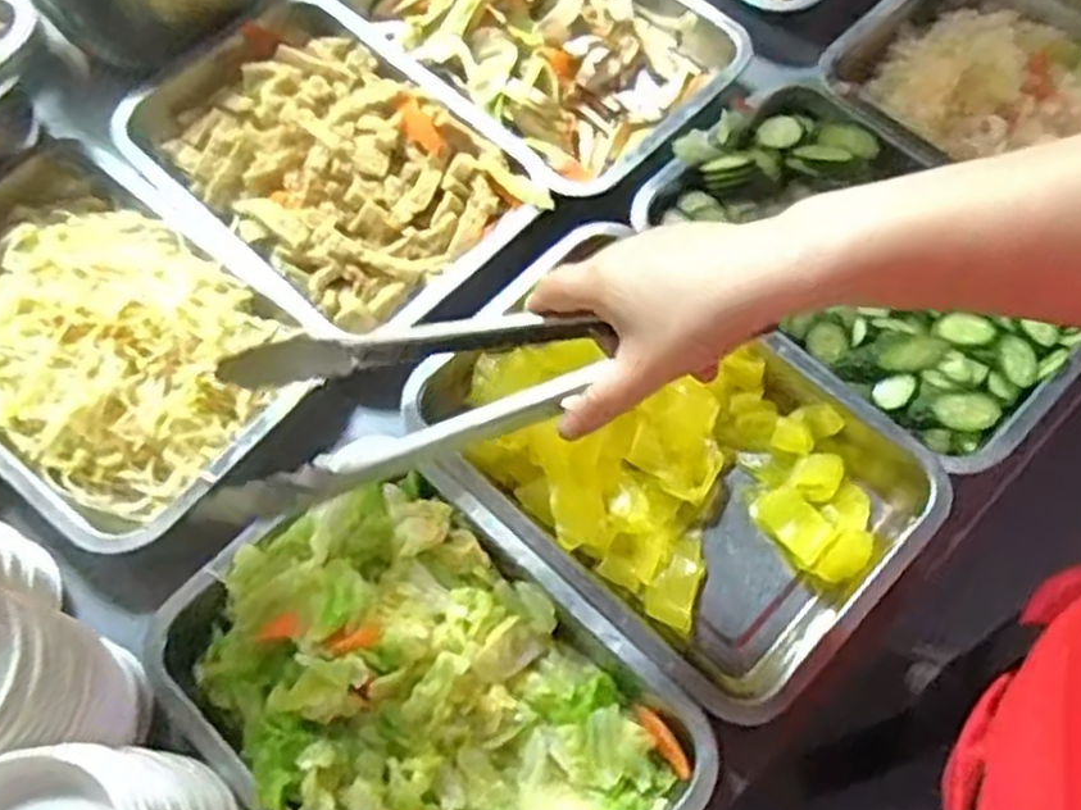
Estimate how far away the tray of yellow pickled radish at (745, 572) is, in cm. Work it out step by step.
Opposite edges: (495, 295), (859, 625)
Physical size: about 30.9 cm
Size in pixels = sqrt((859 - 495)^2 + (625 - 295)^2) = 491 px
Focal length: about 950 px
Depth = focal length * physical size / size in pixels = 950 * 30.9 / 491 = 59.8 cm
